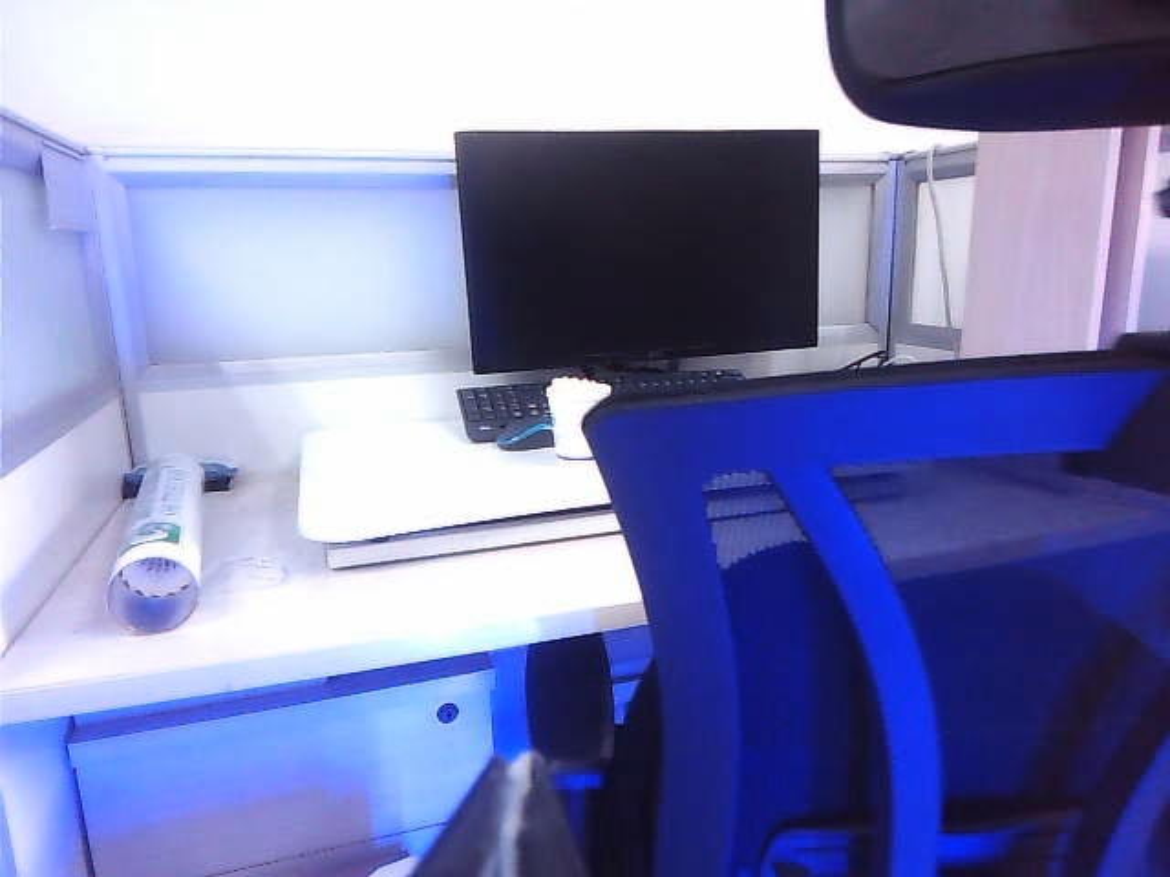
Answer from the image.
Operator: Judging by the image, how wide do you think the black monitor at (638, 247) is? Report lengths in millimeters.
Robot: 309 millimeters
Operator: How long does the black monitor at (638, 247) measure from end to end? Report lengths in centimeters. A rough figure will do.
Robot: 52 centimeters
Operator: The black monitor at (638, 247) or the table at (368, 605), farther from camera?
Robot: The black monitor
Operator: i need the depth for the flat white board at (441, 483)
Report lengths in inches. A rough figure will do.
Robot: 38 inches
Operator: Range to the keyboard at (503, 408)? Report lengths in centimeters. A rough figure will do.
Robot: 121 centimeters
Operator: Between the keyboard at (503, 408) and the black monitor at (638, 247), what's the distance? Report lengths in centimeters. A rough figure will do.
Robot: 30 centimeters
